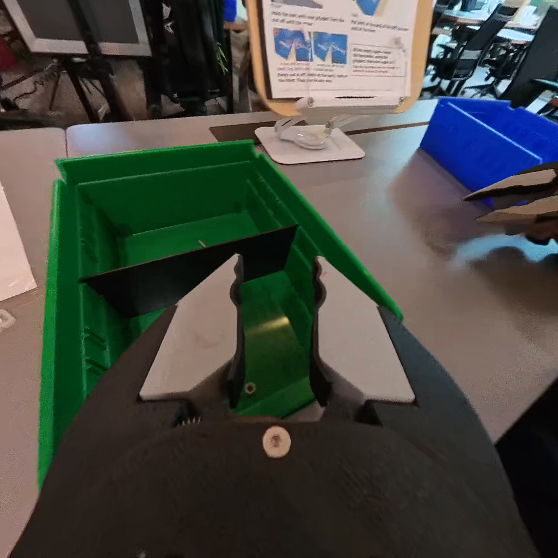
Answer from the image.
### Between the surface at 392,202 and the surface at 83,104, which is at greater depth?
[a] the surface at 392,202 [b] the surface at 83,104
b

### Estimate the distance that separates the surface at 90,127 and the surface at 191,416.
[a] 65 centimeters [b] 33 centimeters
a

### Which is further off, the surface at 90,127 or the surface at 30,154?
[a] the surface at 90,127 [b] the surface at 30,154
a

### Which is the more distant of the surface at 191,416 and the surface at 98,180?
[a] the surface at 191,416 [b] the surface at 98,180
b

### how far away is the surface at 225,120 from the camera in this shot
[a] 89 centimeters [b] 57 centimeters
b

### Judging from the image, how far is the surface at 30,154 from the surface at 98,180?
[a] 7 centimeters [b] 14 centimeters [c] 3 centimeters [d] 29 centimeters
d

